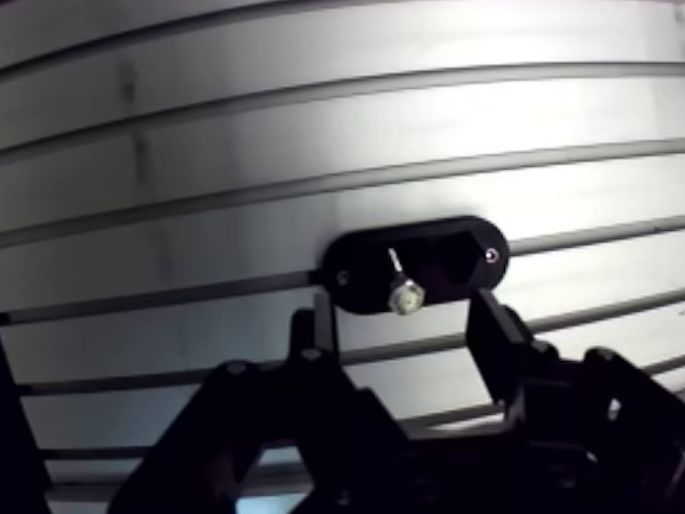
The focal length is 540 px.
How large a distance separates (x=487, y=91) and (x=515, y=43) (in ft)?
0.111

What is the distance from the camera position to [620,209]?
0.972ft

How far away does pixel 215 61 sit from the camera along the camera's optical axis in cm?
26.8

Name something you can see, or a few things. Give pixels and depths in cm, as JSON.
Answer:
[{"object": "black oval plastic holder", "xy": [461, 261], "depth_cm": 28.0}]

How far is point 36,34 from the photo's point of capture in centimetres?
25.6

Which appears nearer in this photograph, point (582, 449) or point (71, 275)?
point (582, 449)

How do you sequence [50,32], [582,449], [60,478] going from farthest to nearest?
[60,478], [50,32], [582,449]

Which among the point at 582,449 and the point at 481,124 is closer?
the point at 582,449

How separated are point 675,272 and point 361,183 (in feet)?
0.720

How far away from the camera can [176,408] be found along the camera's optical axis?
1.001 ft

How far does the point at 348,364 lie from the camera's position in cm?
30.7

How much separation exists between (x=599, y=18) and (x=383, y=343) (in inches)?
9.28

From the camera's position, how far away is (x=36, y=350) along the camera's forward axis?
29.4 cm

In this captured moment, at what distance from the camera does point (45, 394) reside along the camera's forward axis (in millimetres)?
301

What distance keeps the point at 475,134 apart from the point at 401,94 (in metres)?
0.046

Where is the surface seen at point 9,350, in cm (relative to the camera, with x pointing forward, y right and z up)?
(29.3, -21.4, -6.1)

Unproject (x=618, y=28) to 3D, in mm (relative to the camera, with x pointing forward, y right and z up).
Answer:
(275, 171, 139)

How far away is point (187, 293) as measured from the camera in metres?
0.297
